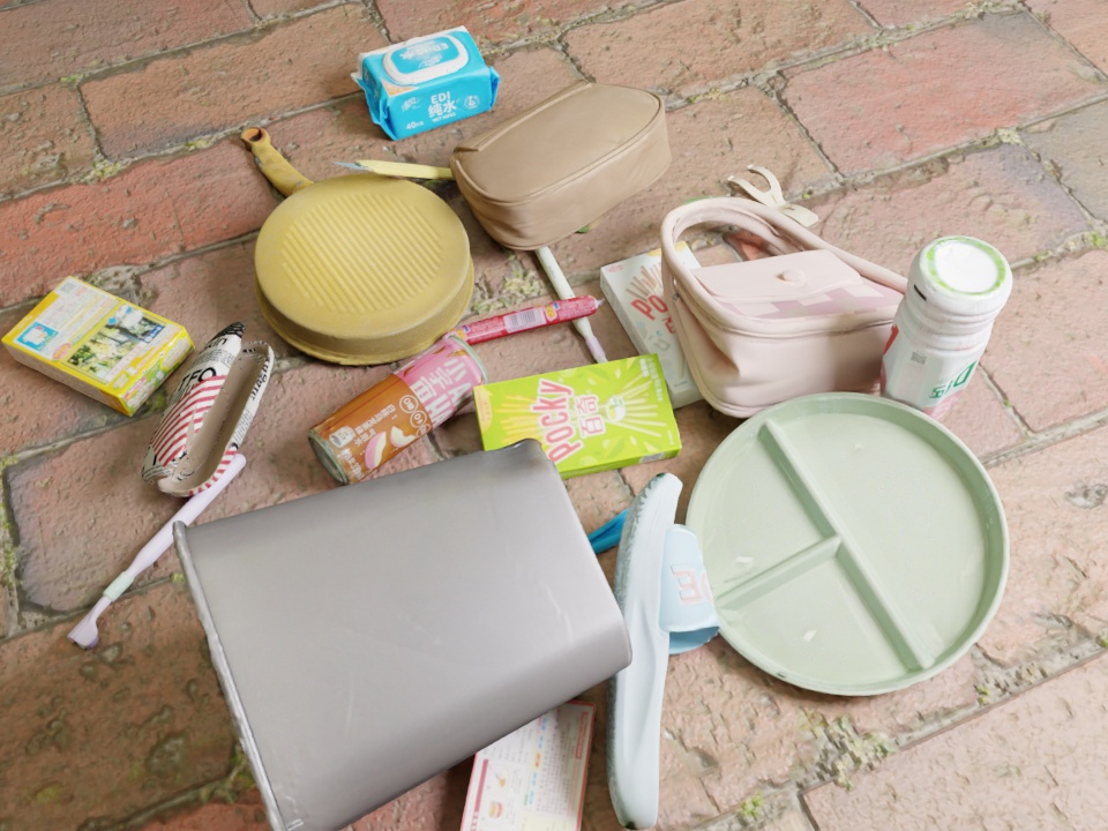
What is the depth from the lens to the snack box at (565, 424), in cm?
85.9
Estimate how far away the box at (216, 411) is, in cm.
88.0
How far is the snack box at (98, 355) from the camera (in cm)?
93.3
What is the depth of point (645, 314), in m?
0.918
